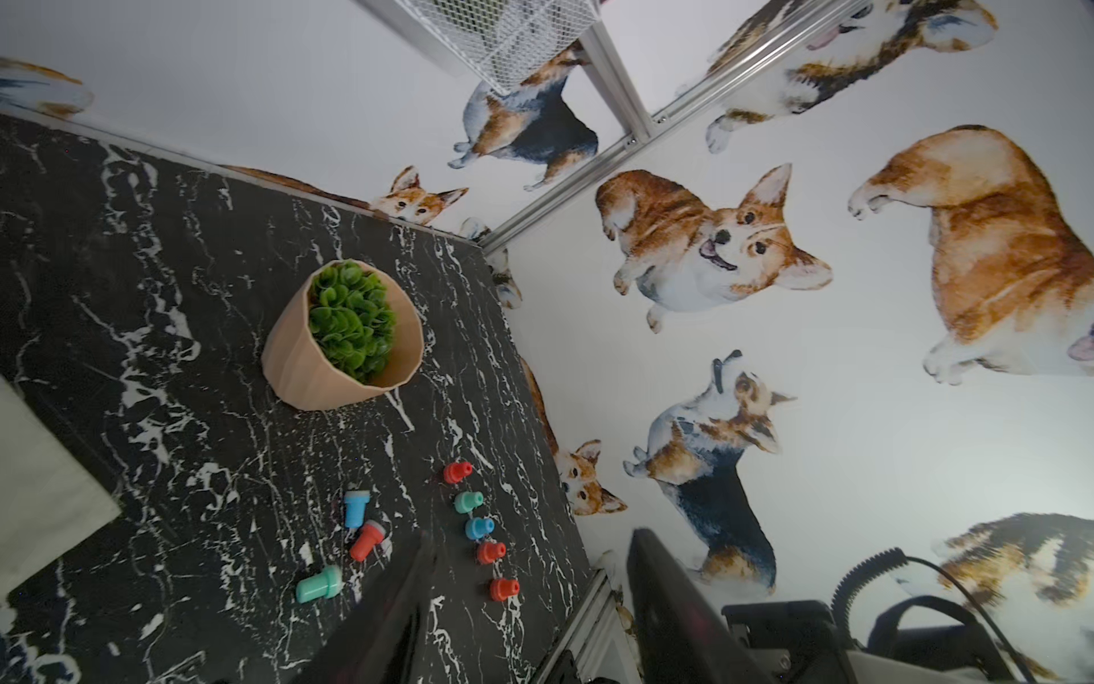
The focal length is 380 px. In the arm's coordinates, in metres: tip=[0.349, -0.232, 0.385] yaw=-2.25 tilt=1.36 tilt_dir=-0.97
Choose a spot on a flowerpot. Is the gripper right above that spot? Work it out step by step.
Flowerpot: pixel (309, 383)
Where the gripper would land: (94, 650)
Error right in the image ≈ 0.029 m
Error up in the image ≈ 0.190 m
Image right, in the arm's axes = (cos(yaw), sin(yaw)) = (cos(-2.25), sin(-2.25)) = (-0.628, -0.778)
Image up, in the arm's axes = (-sin(yaw), cos(yaw)) = (0.778, -0.628)
Move = error right × image right + error up × image up = 0.029 × (-0.628, -0.778) + 0.190 × (0.778, -0.628) = (0.130, -0.142) m
Target = tip + move = (0.349, -0.232) + (0.130, -0.142) = (0.479, -0.374) m
Distance to move = √(0.130² + (-0.142)²) = 0.193 m
Lined up (within 0.02 m)? 0.193 ≥ 0.02, so no
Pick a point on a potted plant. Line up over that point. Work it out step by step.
Potted plant: pixel (343, 345)
Where the gripper would land: (94, 650)
Error right in the image ≈ 0.032 m
Error up in the image ≈ 0.218 m
Image right, in the arm's axes = (cos(yaw), sin(yaw)) = (cos(-2.25), sin(-2.25)) = (-0.628, -0.778)
Image up, in the arm's axes = (-sin(yaw), cos(yaw)) = (0.778, -0.628)
Move = error right × image right + error up × image up = 0.032 × (-0.628, -0.778) + 0.218 × (0.778, -0.628) = (0.150, -0.162) m
Target = tip + move = (0.349, -0.232) + (0.150, -0.162) = (0.499, -0.394) m
Distance to move = √(0.150² + (-0.162)²) = 0.221 m
Lined up to begin with (within 0.02 m)? 0.221 ≥ 0.02, so no
